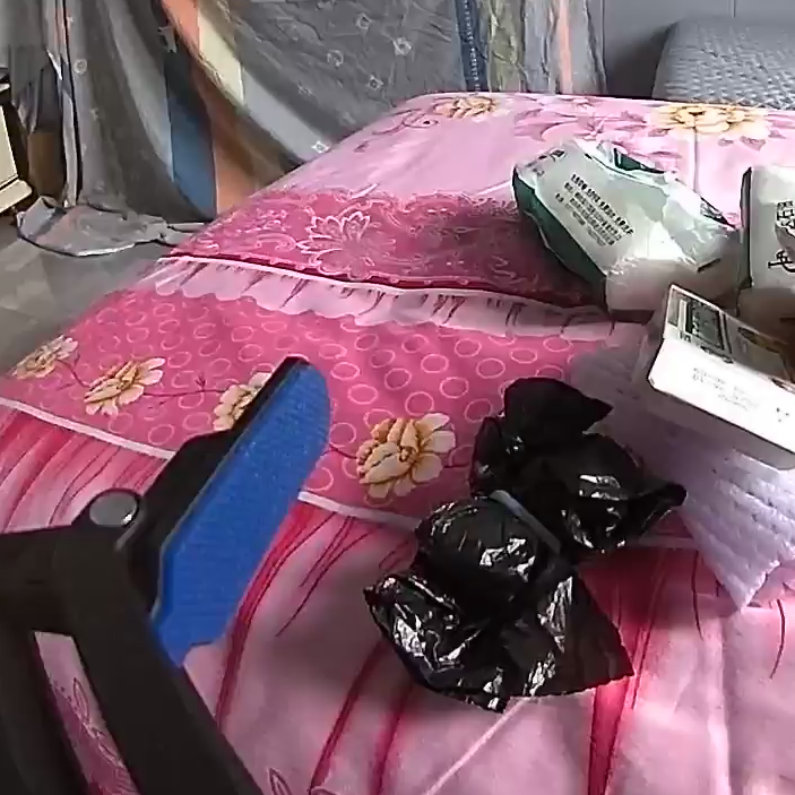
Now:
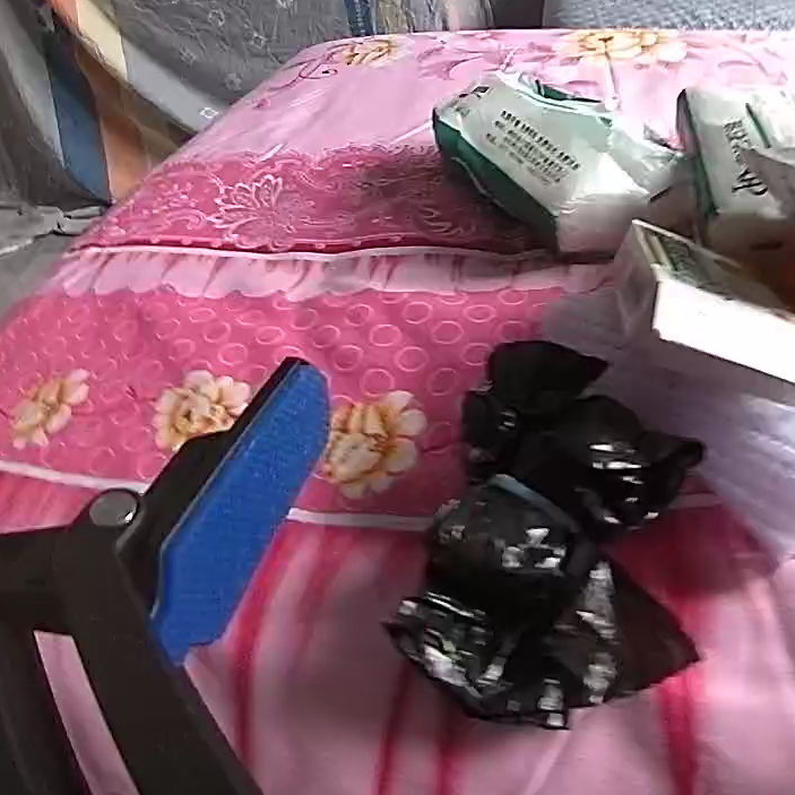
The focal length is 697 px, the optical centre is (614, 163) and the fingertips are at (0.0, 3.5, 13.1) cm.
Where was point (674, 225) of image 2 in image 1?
[715, 294]
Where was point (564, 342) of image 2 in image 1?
[577, 384]
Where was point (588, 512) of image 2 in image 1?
[568, 533]
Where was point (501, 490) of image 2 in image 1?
[496, 502]
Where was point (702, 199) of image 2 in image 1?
[742, 272]
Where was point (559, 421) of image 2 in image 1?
[559, 451]
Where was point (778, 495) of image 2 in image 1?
[744, 545]
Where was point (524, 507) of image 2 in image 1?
[511, 519]
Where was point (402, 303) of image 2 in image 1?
[455, 338]
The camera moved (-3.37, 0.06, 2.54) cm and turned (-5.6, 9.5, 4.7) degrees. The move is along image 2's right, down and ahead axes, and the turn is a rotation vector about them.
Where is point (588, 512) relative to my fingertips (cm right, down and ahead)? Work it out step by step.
Match in image 1: (568, 533)
Lens distortion: noticeable, but triangulation still works here
With the camera's turn undone = (568, 533) rotated by (5.6, -9.5, -4.7) degrees = (482, 463)
Shift in x = 482 − 588 = -106 px
Pixels from centre = 482 − 614 = -132 px
Depth = (focal length × move right − pixels from centre × move ahead) / shift = (697 × (-3.37) − (-132) × 2.54) / (-106) = (-2348.89 − (-335.28)) / (-106) = -2013.61 / (-106) = 19.0 cm
Right of the camera ≈ -0.8 cm
Down from the camera ≈ 10.4 cm
Offset = (right, down, depth) − fingertips = (-0.8, 10.4, 19.0) − (0.0, 3.5, 13.1) = (-0.8, 6.9, 5.9) cm
Between the fingers? no
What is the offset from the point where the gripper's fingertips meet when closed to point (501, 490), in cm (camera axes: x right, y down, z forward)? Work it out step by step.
Match in image 1: (496, 502)
Lens distortion: noticeable, but triangulation still works here
With the camera's turn undone = (496, 502) rotated by (5.6, -9.5, -4.7) degrees = (406, 446)
Shift in x = 406 − 501 = -95 px
Pixels from centre = 406 − 614 = -208 px
Depth = (focal length × move right − pixels from centre × move ahead) / shift = (697 × (-3.37) − (-208) × 2.54) / (-95) = (-2348.89 − (-528.32)) / (-95) = -1820.57 / (-95) = 19.2 cm
Right of the camera ≈ -3.4 cm
Down from the camera ≈ 9.9 cm
Offset = (right, down, depth) − fingertips = (-3.4, 9.9, 19.2) − (0.0, 3.5, 13.1) = (-3.4, 6.4, 6.1) cm
Between the fingers? no
